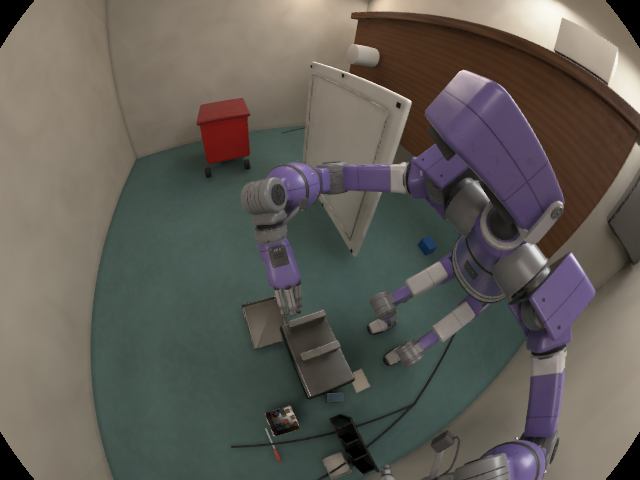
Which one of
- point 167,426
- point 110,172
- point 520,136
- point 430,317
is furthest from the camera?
point 110,172

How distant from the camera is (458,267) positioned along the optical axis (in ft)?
2.113

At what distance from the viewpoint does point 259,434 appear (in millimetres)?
749

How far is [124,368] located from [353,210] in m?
1.662

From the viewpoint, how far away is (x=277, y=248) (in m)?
0.424

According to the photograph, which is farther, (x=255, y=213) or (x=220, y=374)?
(x=220, y=374)

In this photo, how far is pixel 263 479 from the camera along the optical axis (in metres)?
0.588

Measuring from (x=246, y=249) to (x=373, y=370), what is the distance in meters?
1.064

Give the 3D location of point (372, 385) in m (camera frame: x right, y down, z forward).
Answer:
(0.269, 0.746, 0.964)

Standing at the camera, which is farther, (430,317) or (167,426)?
(430,317)

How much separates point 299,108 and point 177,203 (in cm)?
195.5

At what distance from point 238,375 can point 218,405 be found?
7.82 inches

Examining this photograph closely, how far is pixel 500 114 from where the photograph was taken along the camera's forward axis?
152 mm

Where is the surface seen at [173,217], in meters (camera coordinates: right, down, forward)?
(-1.171, -0.180, 1.529)

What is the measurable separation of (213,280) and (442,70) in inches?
80.43

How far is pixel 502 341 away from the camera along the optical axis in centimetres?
112.3

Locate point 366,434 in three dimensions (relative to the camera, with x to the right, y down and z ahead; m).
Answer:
(0.227, 0.948, 0.790)

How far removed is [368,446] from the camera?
0.738 meters

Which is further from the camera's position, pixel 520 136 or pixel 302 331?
pixel 302 331

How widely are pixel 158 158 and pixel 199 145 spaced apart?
1.780 feet

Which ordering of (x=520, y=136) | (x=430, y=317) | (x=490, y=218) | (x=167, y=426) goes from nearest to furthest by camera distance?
(x=520, y=136) → (x=490, y=218) → (x=167, y=426) → (x=430, y=317)

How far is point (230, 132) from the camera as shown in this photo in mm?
1669

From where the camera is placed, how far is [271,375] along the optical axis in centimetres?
95.5
